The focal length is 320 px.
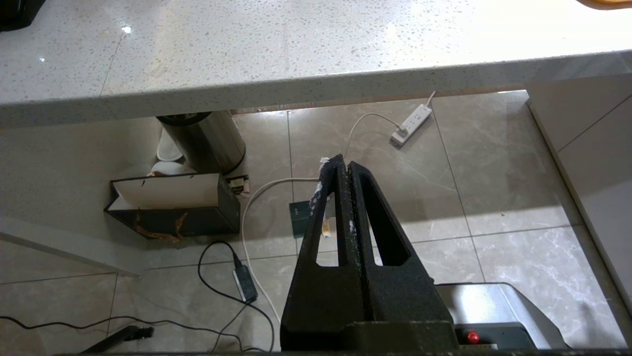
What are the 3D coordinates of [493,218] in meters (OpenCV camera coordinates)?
(0.624, 0.132, 1.131)

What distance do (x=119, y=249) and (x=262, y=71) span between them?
2.855 feet

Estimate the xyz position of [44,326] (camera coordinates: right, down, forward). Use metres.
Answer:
(-0.863, 0.462, 1.027)

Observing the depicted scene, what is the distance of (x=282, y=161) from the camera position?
1.245 metres

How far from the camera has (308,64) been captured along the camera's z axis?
32.8 centimetres

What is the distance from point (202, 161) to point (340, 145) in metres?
0.516

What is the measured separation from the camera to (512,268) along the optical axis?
105.7cm

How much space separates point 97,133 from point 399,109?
106.5 cm

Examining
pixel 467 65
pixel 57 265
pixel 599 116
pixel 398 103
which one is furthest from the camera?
pixel 398 103

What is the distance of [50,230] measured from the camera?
0.727 metres

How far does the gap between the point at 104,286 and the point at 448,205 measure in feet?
3.958

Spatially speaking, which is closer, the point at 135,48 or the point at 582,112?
the point at 135,48

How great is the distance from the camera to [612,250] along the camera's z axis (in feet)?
3.135

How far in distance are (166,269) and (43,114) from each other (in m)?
0.861

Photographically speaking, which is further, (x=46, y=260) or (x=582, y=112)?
(x=46, y=260)

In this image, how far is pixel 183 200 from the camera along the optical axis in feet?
2.950

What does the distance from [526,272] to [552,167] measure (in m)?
0.433

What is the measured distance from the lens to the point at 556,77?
36.0cm

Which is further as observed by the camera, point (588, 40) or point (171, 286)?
point (171, 286)

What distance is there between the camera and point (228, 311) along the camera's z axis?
1.019m

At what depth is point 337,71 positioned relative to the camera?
323mm

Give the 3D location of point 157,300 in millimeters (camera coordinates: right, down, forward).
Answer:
(-509, 384, 1039)

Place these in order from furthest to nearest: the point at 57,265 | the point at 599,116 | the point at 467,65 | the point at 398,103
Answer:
the point at 398,103
the point at 57,265
the point at 599,116
the point at 467,65
